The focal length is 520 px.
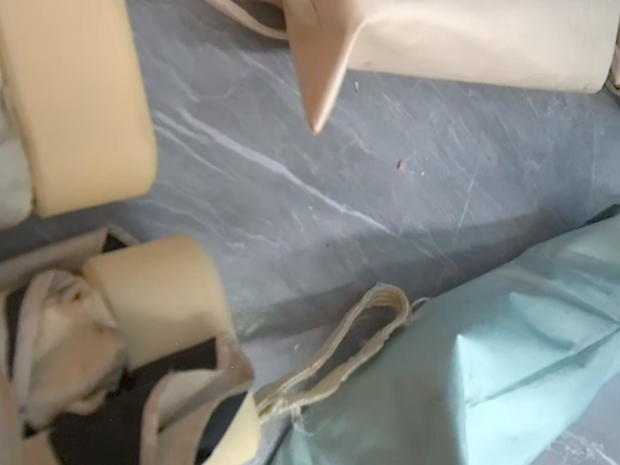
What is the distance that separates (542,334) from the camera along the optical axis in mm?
174

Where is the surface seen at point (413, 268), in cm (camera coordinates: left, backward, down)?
(-4.1, -19.4, 1.3)

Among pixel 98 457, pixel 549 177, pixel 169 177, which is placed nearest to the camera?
pixel 98 457

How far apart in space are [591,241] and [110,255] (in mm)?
188

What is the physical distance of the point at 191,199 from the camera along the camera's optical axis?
153 millimetres

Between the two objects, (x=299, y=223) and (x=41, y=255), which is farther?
(x=299, y=223)

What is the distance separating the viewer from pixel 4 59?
0.106 meters

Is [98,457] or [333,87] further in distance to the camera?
[333,87]

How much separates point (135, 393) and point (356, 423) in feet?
0.258

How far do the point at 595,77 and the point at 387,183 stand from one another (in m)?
0.106

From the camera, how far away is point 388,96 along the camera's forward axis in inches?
7.27

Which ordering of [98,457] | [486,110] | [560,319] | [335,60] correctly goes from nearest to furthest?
[98,457]
[335,60]
[560,319]
[486,110]

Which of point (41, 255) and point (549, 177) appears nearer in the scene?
point (41, 255)

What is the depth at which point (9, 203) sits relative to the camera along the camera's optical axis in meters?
0.111

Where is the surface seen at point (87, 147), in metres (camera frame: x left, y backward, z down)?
(0.042, -0.115, -0.016)

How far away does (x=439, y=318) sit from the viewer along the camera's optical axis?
16.9cm

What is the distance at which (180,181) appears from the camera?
152 mm

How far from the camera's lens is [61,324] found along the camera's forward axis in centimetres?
10.5

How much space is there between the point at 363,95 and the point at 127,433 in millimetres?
123

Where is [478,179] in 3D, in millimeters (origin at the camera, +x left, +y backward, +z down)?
(-72, -210, -21)

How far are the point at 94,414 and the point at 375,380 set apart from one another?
0.084m

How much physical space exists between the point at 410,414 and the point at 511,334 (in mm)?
46

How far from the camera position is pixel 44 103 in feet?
0.360
